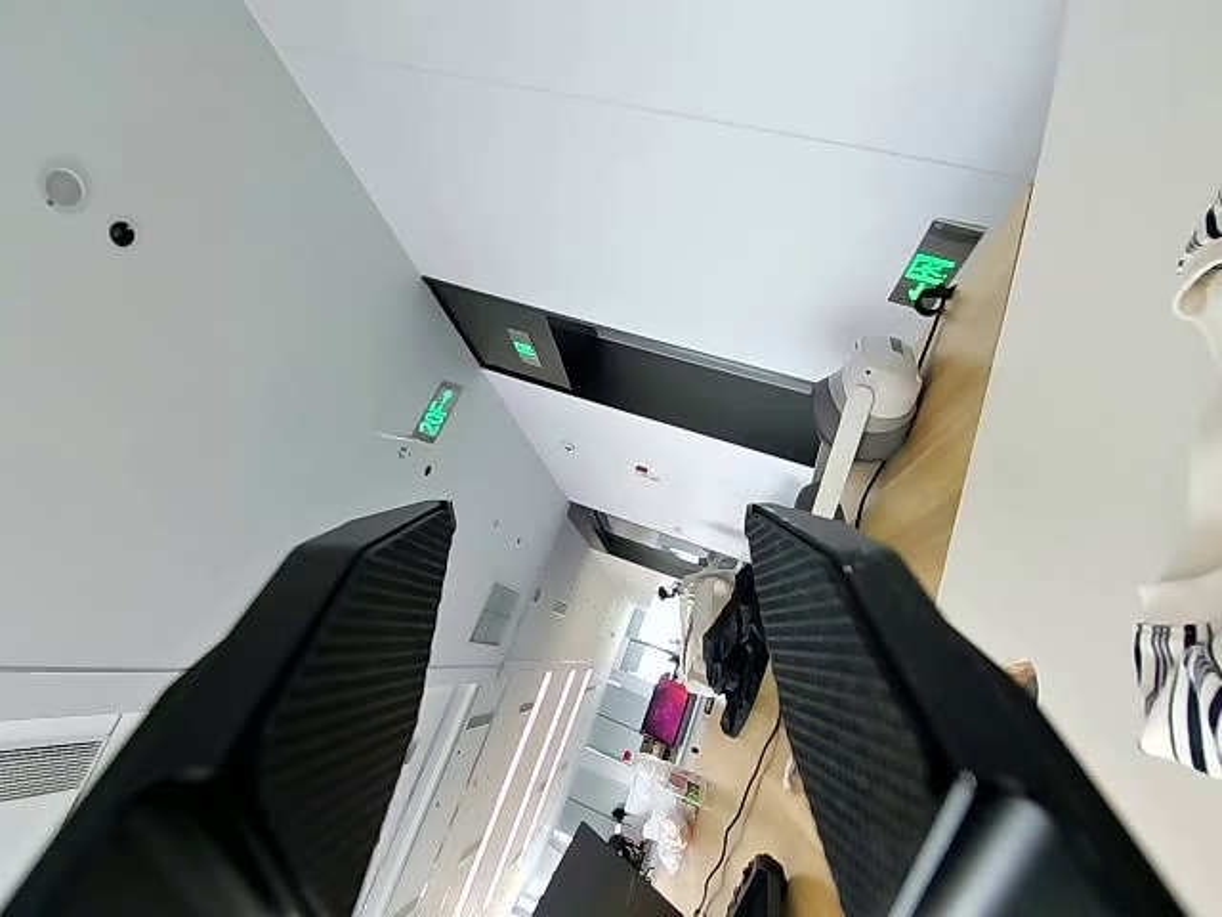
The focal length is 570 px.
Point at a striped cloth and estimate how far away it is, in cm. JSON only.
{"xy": [1173, 654], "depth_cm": 17.6}
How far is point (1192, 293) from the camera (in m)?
0.23
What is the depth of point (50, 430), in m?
1.46
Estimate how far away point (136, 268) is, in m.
1.55
